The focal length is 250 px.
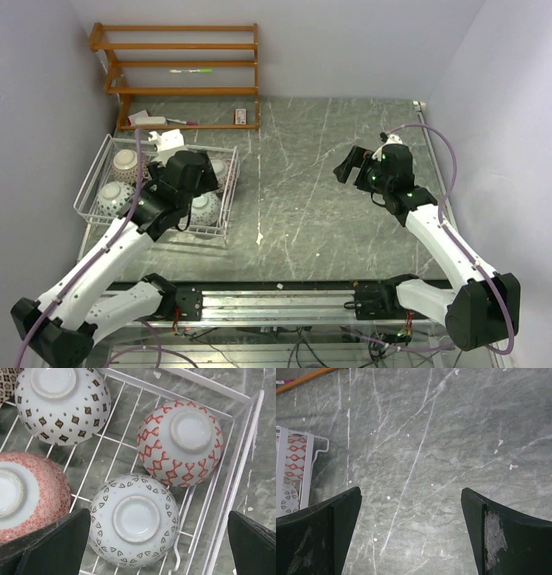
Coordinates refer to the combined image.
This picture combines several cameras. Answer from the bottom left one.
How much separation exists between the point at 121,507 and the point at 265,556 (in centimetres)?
18.6

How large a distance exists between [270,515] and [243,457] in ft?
0.619

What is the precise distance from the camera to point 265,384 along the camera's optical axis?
0.422 metres

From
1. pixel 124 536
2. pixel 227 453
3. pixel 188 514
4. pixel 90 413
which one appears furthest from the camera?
pixel 227 453

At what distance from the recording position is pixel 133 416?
39.0 cm

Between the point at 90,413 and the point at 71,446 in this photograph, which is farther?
the point at 71,446

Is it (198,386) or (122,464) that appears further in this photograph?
(198,386)

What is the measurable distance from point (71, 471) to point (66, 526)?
25.8 cm

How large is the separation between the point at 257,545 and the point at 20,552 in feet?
0.281

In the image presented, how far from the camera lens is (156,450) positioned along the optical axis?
294 mm

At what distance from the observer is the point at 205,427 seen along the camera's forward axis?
0.287 meters

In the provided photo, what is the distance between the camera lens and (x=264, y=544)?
94mm

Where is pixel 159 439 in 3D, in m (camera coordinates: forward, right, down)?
(0.291, 0.025, -0.037)

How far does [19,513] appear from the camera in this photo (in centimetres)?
26.1

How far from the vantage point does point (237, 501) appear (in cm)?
37.6

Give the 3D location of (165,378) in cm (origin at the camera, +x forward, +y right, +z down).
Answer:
(40.8, 4.4, -15.1)

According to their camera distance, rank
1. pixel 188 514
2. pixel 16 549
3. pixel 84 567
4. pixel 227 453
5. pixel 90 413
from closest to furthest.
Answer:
pixel 16 549, pixel 90 413, pixel 84 567, pixel 188 514, pixel 227 453

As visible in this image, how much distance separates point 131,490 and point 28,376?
0.553 feet

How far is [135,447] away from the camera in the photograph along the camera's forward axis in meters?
0.381

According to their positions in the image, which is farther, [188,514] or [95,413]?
[188,514]

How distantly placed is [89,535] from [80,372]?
0.186 metres

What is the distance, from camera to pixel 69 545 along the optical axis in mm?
120

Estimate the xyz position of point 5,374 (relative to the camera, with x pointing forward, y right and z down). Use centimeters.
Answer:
(31.2, -15.5, -11.3)
